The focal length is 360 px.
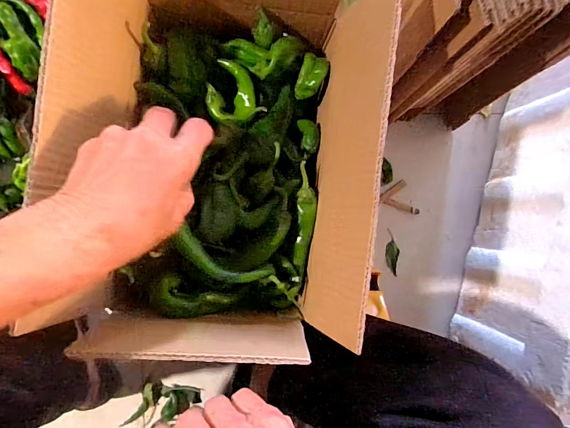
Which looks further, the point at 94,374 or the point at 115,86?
the point at 94,374

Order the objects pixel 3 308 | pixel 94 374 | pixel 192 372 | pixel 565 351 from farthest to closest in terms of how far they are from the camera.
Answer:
pixel 192 372, pixel 94 374, pixel 565 351, pixel 3 308

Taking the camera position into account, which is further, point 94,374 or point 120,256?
point 94,374

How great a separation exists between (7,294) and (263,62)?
270 mm

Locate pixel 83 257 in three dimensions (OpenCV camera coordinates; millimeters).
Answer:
(-113, 25, 199)

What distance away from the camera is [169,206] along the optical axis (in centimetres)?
24.3

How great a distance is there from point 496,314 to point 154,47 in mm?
574

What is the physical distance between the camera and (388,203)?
653 millimetres

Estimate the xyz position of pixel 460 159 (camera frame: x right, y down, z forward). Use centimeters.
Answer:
(30.6, -9.5, 64.1)

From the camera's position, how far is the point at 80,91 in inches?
10.51

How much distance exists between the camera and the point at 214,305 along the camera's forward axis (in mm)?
337

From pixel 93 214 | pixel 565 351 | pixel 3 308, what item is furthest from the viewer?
pixel 565 351

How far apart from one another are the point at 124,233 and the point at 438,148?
59.0 cm

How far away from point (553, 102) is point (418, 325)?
40.4 cm

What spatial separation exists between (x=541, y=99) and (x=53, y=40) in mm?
645

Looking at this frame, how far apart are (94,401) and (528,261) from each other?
67.4 centimetres

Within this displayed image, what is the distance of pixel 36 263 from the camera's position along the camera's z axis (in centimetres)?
18.4

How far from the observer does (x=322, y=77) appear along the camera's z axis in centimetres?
34.8

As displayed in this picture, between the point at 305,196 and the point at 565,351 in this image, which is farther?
the point at 565,351

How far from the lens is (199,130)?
0.269 metres

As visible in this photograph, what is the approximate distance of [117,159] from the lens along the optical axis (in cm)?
22.4

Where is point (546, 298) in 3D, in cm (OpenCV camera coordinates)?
(33.8, 11.0, 46.6)

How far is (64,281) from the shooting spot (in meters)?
0.193
